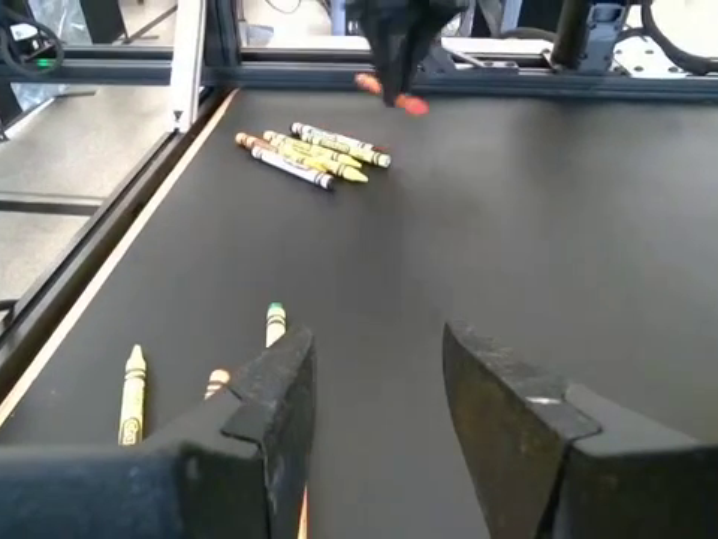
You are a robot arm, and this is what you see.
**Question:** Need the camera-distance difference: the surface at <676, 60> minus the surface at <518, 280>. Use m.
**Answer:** by 0.195 m

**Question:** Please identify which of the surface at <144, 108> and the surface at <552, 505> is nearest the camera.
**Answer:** That would be the surface at <552, 505>.

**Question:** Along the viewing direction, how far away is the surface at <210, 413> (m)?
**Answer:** Estimated at 0.065 m.

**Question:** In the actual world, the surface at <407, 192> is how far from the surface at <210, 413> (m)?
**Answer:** I get 0.293 m.

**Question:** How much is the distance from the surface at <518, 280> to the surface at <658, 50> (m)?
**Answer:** My estimate is 0.370 m.

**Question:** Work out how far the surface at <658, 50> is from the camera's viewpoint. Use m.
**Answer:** Somewhere near 0.488 m.

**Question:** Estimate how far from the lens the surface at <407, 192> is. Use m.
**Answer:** It's 0.344 m away.

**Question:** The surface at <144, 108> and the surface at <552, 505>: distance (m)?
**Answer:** 2.789 m or so.

